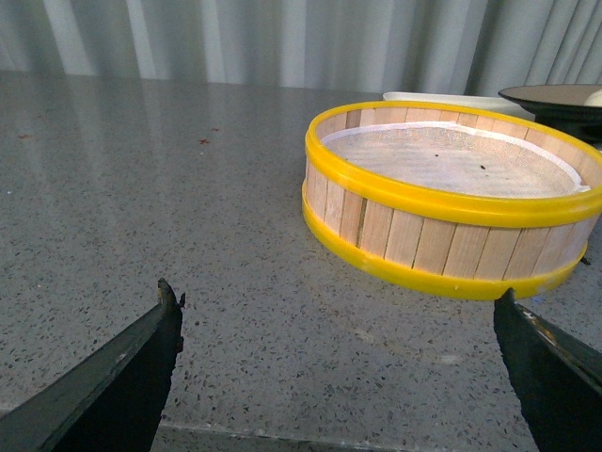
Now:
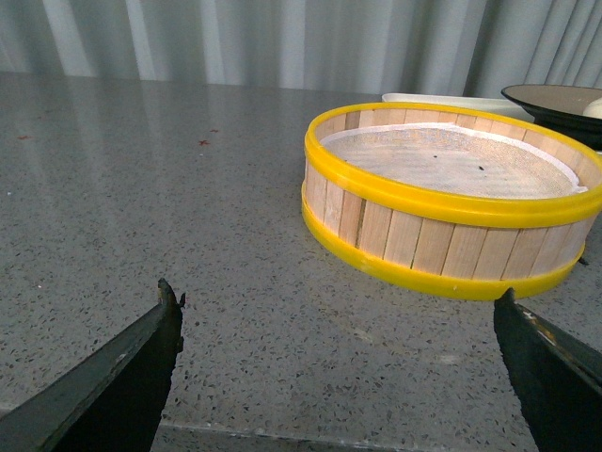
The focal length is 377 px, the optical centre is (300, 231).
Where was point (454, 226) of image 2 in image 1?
[456, 225]
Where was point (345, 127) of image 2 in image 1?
[346, 126]
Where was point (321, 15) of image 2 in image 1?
[322, 14]
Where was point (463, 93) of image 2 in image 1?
[464, 92]
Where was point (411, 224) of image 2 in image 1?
[412, 223]
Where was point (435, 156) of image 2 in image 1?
[436, 155]
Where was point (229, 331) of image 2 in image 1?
[230, 331]
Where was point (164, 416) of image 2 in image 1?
[163, 417]
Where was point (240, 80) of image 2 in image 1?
[241, 79]
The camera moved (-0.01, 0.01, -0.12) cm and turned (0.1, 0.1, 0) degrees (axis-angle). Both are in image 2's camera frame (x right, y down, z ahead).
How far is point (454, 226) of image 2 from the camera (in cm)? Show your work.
Match in image 1: (456, 225)
Lens distortion: small
Corrected for the turn = (456, 225) rotated by (-0.1, -0.1, 0) degrees = (455, 226)
Parallax in x = 455 - 454 = 1 px, too small to triangulate
Estimated depth ≈ 20.4 cm
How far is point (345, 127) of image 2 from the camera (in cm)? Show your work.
Match in image 1: (346, 126)
Lens distortion: small
Corrected for the turn = (346, 126) rotated by (-0.1, -0.1, 0) degrees = (345, 127)
Parallax in x = 345 - 345 = 0 px, too small to triangulate
Estimated depth ≈ 36.0 cm
